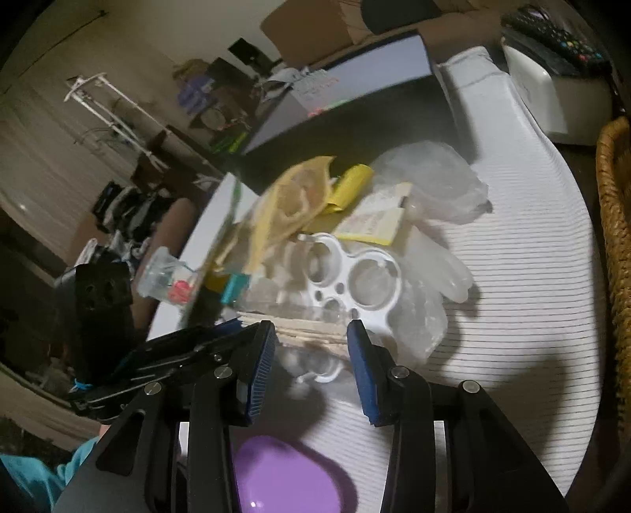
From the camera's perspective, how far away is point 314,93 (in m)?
0.442

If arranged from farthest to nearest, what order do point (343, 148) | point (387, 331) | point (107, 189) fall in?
1. point (107, 189)
2. point (343, 148)
3. point (387, 331)

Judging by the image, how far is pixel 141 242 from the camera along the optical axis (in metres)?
1.012

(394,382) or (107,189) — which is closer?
(394,382)

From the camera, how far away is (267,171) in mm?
317

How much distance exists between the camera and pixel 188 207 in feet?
3.516

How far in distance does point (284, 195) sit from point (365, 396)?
15.5 cm

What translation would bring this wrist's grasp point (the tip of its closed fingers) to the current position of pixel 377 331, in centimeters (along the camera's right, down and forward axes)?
(3.9, 0.5, 0.9)

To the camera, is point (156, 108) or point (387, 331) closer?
point (387, 331)

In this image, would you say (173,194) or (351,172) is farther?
(173,194)

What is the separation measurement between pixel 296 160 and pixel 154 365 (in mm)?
266

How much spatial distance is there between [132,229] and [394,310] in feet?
4.297

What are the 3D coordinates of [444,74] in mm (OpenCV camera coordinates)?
(245, -340, 293)

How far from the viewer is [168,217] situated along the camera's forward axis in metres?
1.037

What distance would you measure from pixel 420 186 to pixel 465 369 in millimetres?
151

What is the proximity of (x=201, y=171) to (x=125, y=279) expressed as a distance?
1617 mm

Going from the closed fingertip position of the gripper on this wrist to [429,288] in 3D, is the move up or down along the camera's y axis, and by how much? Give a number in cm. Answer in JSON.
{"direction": "up", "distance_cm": 2.1}

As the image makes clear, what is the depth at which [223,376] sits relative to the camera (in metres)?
0.074

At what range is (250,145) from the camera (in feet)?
1.255

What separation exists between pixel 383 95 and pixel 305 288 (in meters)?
0.184

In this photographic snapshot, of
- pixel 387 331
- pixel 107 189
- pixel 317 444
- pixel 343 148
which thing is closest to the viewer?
pixel 387 331

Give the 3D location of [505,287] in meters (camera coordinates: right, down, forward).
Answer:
(0.149, 0.020, 0.141)

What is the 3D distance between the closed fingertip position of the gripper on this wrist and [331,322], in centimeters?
2.9

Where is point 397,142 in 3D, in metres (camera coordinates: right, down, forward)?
(0.088, -0.121, 0.215)

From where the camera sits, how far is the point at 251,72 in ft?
4.861

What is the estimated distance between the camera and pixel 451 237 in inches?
7.57

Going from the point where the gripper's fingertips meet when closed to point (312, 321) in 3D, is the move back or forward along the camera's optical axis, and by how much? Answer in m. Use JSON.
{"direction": "forward", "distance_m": 0.021}
